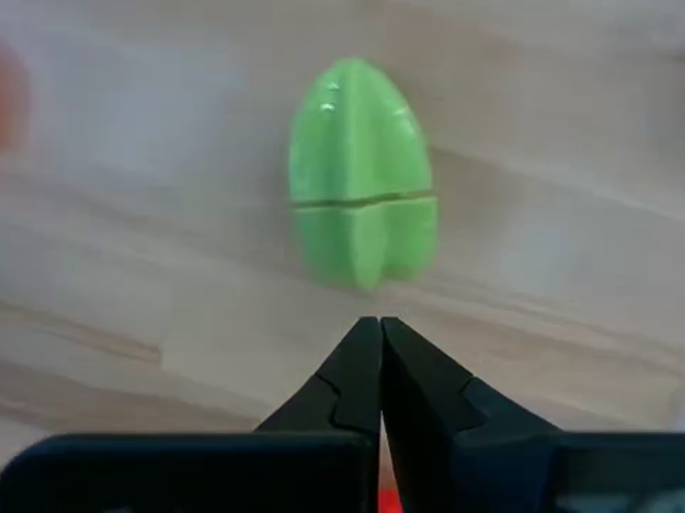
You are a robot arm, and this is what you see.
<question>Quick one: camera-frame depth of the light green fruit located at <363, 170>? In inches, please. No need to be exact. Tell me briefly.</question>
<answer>The depth is 6in.</answer>
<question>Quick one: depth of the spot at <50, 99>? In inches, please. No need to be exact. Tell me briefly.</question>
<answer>The depth is 8in.</answer>
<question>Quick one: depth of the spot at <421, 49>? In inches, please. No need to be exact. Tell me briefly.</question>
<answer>The depth is 7in.</answer>
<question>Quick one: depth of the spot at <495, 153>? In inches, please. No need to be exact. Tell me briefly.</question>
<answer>The depth is 7in.</answer>
